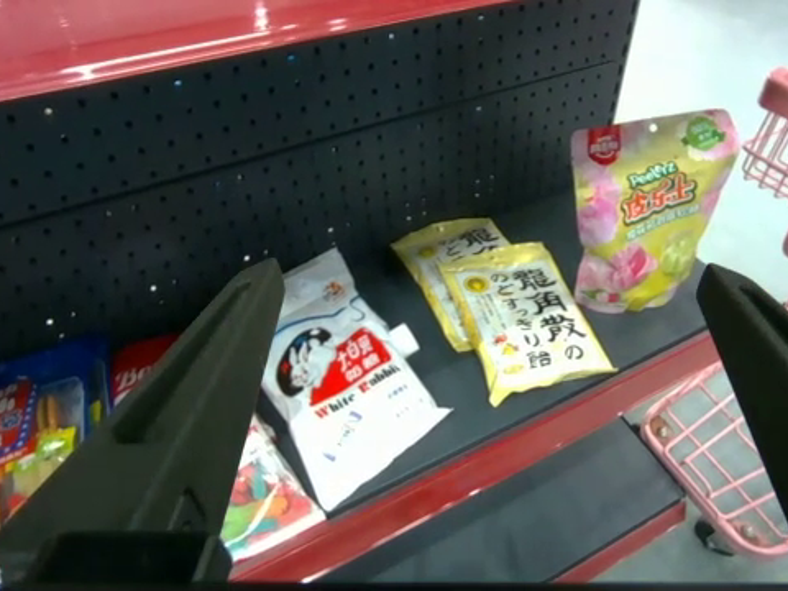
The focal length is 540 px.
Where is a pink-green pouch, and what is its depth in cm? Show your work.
Position in the image: (650, 207)
Edge pixels: (654, 118), (659, 305)
Apparent size = sqrt((659 - 654)^2 + (305 - 118)^2) = 187 px
True size ≈ 19.8 cm
Depth = focal length * true size / apparent size = 540 * 19.8 / 187 = 57.2 cm
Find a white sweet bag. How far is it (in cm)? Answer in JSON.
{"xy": [340, 386], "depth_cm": 47.9}
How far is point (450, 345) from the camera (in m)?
0.554
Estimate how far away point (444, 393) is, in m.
0.517
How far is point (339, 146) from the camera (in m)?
0.552
